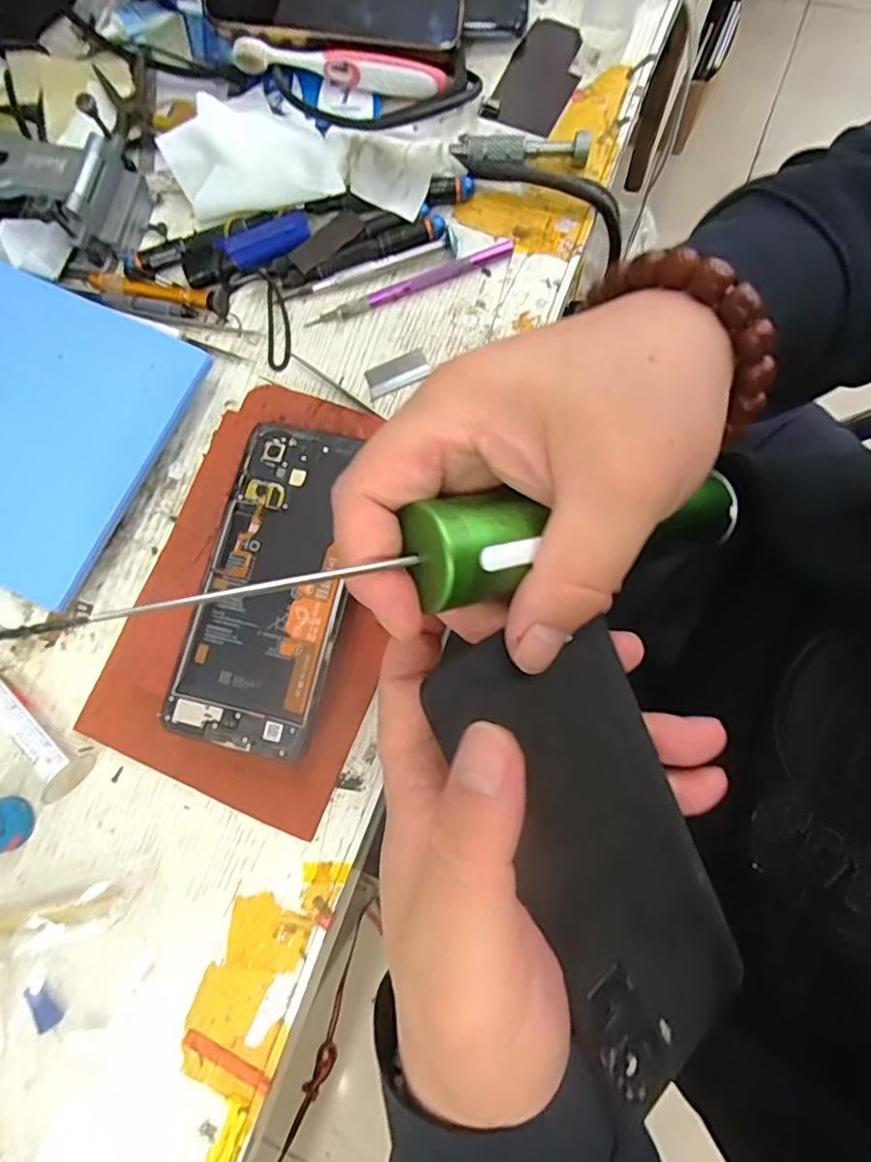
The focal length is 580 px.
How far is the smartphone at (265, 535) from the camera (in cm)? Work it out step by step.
Edge pixels: (318, 430), (229, 749)
Physical size across the line of sight ~ 16.6 cm
Apparent size = sqrt((318 - 229)**2 + (749 - 430)**2) = 331 px
Distance = focal length * physical size / apparent size = 580 * 16.6 / 331 = 29.1 cm
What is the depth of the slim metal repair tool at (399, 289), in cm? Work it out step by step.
Edge pixels: (309, 326), (513, 245)
Physical size across the line of sight ~ 13.4 cm
Apparent size = sqrt((513 - 309)**2 + (326 - 245)**2) = 219 px
Distance = focal length * physical size / apparent size = 580 * 13.4 / 219 = 35.5 cm
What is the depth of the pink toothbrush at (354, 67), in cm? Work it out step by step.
Edge pixels: (232, 50), (447, 86)
Physical size across the line of sight ~ 14.1 cm
Apparent size = sqrt((447 - 232)**2 + (86 - 50)**2) = 218 px
Distance = focal length * physical size / apparent size = 580 * 14.1 / 218 = 37.5 cm
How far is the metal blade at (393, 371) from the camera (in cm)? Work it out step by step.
Edge pixels: (367, 388), (427, 360)
Physical size across the line of sight ~ 4.0 cm
Apparent size = sqrt((427 - 367)**2 + (388 - 360)**2) = 66 px
Distance = focal length * physical size / apparent size = 580 * 4.0 / 66 = 35.2 cm
